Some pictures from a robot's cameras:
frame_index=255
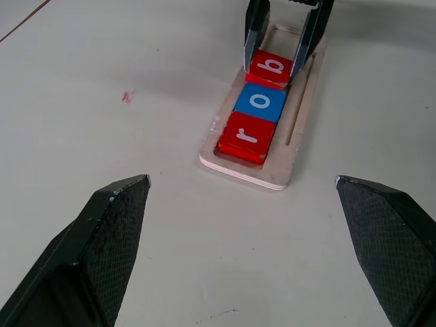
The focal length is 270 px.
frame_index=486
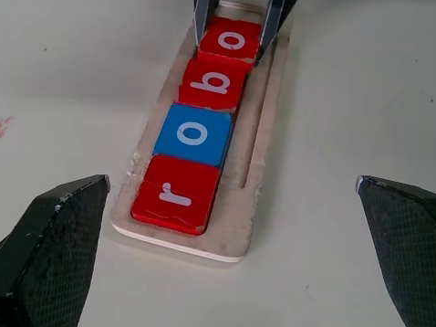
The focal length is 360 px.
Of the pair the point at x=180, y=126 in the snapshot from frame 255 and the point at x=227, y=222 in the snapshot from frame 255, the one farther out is the point at x=180, y=126 in the snapshot from frame 255.
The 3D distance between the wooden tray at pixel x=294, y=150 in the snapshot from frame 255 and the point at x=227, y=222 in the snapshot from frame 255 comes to 0.065m.
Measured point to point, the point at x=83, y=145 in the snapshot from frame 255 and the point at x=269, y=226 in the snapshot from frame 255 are 0.127m apart.
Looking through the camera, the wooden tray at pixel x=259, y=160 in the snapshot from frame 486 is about 0.169m away.
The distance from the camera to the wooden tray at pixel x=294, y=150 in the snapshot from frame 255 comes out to 0.176m.
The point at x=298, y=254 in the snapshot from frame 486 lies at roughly 0.151m from the camera.
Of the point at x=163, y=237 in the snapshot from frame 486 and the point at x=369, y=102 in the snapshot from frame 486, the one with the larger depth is the point at x=369, y=102 in the snapshot from frame 486.
